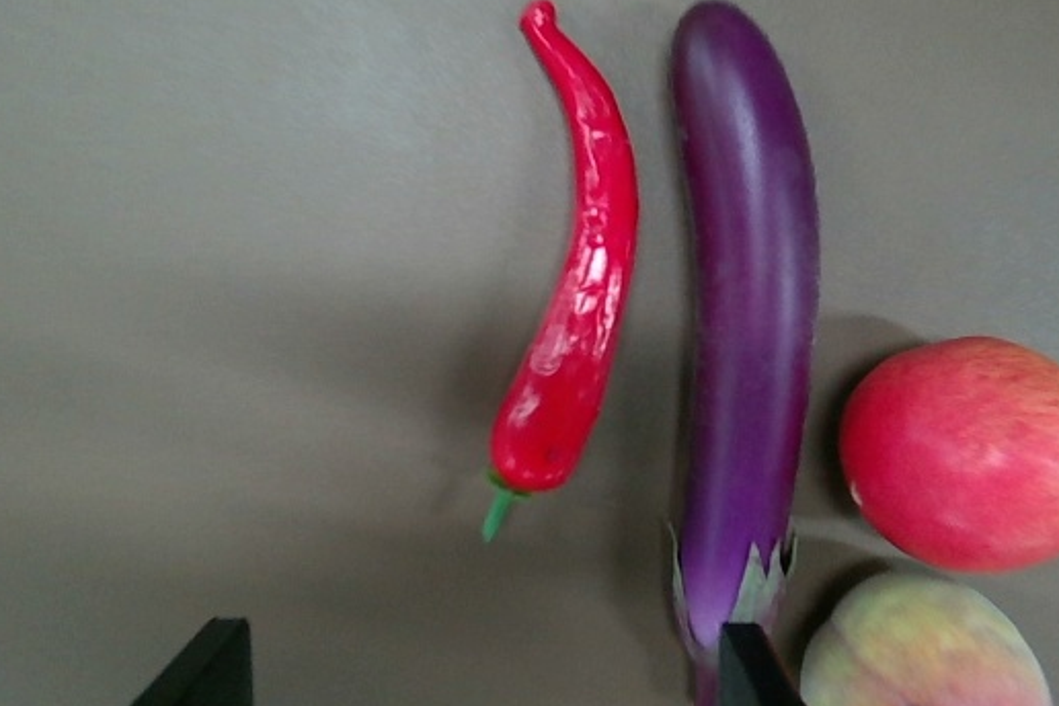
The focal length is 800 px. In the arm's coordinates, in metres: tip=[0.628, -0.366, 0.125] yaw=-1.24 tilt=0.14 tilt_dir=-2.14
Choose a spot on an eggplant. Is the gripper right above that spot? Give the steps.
Eggplant: at (748, 173)
Spot straight below the gripper: (477, 439)
Offset right in the image ≈ 0.086 m
Offset up in the image ≈ 0.093 m
Image right, in the arm's axes = (cos(yaw), sin(yaw)) = (cos(-1.24), sin(-1.24)) = (0.325, -0.946)
Image up, in the arm's axes = (-sin(yaw), cos(yaw)) = (0.946, 0.325)
Move = offset right × image right + offset up × image up = 0.086 × (0.325, -0.946) + 0.093 × (0.946, 0.325) = (0.116, -0.051) m
Goal = tip + move = (0.628, -0.366) + (0.116, -0.051) = (0.744, -0.417) m
Distance to move = √(0.116² + (-0.051)²) = 0.127 m
Lined up (within 0.02 m)? 0.127 ≥ 0.02, so no
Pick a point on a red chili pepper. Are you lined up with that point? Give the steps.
Red chili pepper: at (557, 395)
Spot straight below the gripper: (477, 439)
Offset right in the image ≈ 0.027 m
Offset up in the image ≈ 0.023 m
Image right, in the arm's axes = (cos(yaw), sin(yaw)) = (cos(-1.24), sin(-1.24)) = (0.325, -0.946)
Image up, in the arm's axes = (-sin(yaw), cos(yaw)) = (0.946, 0.325)
Move = offset right × image right + offset up × image up = 0.027 × (0.325, -0.946) + 0.023 × (0.946, 0.325) = (0.031, -0.018) m
Goal = tip + move = (0.628, -0.366) + (0.031, -0.018) = (0.659, -0.384) m
Distance to move = √(0.031² + (-0.018)²) = 0.036 m
Lined up (within 0.02 m)? 0.036 ≥ 0.02, so no
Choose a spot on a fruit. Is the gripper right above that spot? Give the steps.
Fruit: at (975, 442)
Spot straight below the gripper: (477, 439)
Offset right in the image ≈ 0.146 m
Offset up in the image ≈ 0.014 m
Image right, in the arm's axes = (cos(yaw), sin(yaw)) = (cos(-1.24), sin(-1.24)) = (0.325, -0.946)
Image up, in the arm's axes = (-sin(yaw), cos(yaw)) = (0.946, 0.325)
Move = offset right × image right + offset up × image up = 0.146 × (0.325, -0.946) + 0.014 × (0.946, 0.325) = (0.061, -0.134) m
Goal = tip + move = (0.628, -0.366) + (0.061, -0.134) = (0.689, -0.500) m
Distance to move = √(0.061² + (-0.134)²) = 0.147 m
Lined up (within 0.02 m)? 0.147 ≥ 0.02, so no
